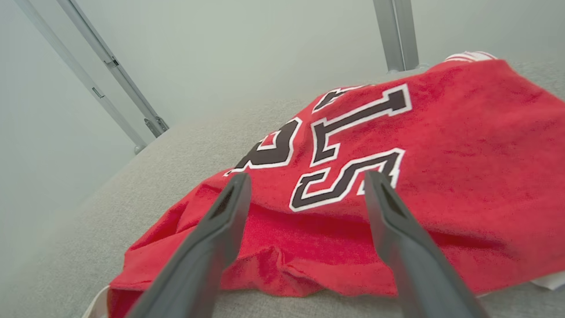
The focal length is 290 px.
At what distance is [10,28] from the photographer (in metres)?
0.720

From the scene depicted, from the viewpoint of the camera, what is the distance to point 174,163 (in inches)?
16.53

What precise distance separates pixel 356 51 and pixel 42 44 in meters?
0.832

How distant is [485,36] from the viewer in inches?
21.32

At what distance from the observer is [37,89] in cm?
76.7

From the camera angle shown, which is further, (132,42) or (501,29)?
(132,42)

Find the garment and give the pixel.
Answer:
[447, 170]

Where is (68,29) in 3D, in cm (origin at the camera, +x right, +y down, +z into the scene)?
(-69.5, -42.3, 94.0)

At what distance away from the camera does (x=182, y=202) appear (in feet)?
0.842

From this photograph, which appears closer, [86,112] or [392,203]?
[392,203]

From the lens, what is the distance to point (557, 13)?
1.529ft

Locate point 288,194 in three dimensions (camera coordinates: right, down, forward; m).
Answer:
(0.004, 0.022, 0.179)

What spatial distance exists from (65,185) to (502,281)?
990 millimetres

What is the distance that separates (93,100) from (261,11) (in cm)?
57.0

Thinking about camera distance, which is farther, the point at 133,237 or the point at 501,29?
the point at 501,29

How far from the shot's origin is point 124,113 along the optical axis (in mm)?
1083

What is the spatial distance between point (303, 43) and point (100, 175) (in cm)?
71.8

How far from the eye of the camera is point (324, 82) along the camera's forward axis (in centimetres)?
77.7
